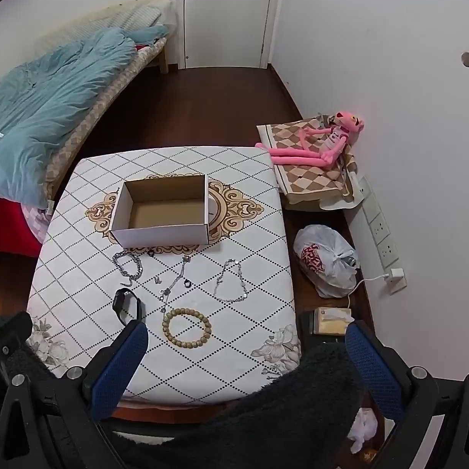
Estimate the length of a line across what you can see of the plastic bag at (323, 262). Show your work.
Physical size: about 19.6 cm
Opposite edges: (305, 274), (350, 245)
Size in pixels = sqrt((350 - 305)^2 + (274 - 245)^2) = 54 px
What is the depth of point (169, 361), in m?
0.353
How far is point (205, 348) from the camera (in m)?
0.370
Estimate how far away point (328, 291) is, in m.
0.853
